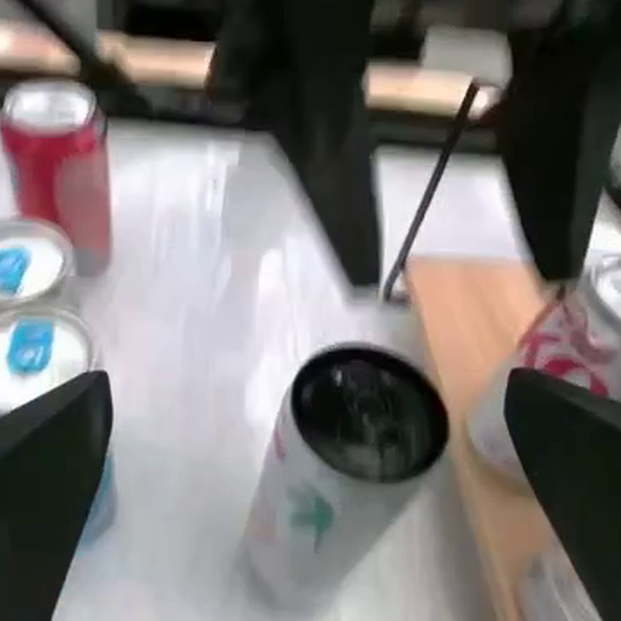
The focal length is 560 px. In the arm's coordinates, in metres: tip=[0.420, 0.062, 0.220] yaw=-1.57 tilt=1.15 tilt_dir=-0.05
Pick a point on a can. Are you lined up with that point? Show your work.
Can: pixel (349, 452)
Going straight down, the gripper lands: below the image
Gap right in the image ≈ 0.026 m
Gap up in the image ≈ 0.028 m
Image right, in the arm's axes = (cos(yaw), sin(yaw)) = (cos(-1.57), sin(-1.57)) = (0.001, -1.000)
Image up, in the arm's axes = (-sin(yaw), cos(yaw)) = (1.000, 0.001)
Move = gap right * image right + gap up * image up = 0.026 * (0.001, -1.000) + 0.028 * (1.000, 0.001) = (0.028, -0.026) m
Goal = tip + move = (0.420, 0.062) + (0.028, -0.026) = (0.448, 0.036) m
Length of the move = sqrt(0.028^2 + (-0.026)^2) = 0.038 m
Lined up (within 0.02 m)? 0.038 >= 0.02, so no
